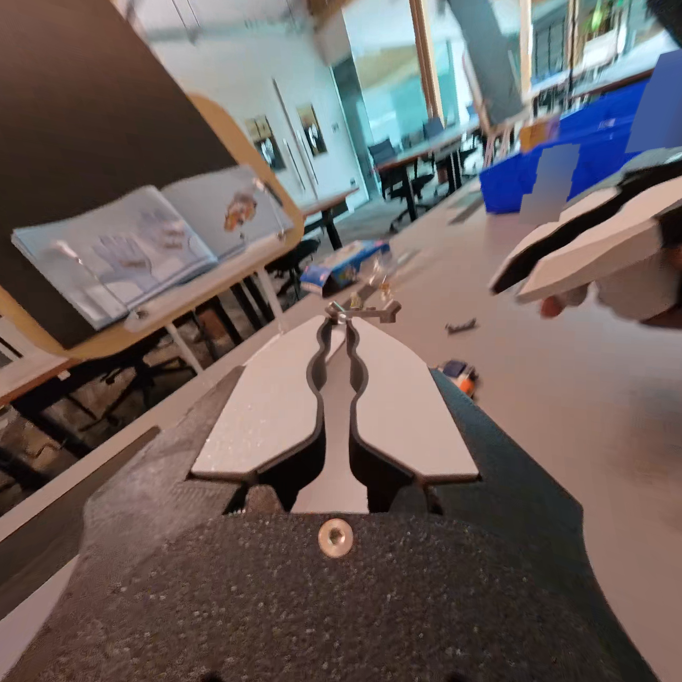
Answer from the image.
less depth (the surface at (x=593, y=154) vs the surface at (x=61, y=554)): the surface at (x=61, y=554)
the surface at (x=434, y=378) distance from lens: 3.6 inches
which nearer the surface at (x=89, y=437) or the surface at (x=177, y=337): the surface at (x=177, y=337)
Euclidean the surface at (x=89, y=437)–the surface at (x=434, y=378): 107.7 inches
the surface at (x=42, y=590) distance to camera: 10.4 inches
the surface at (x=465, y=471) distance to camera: 2.5 inches
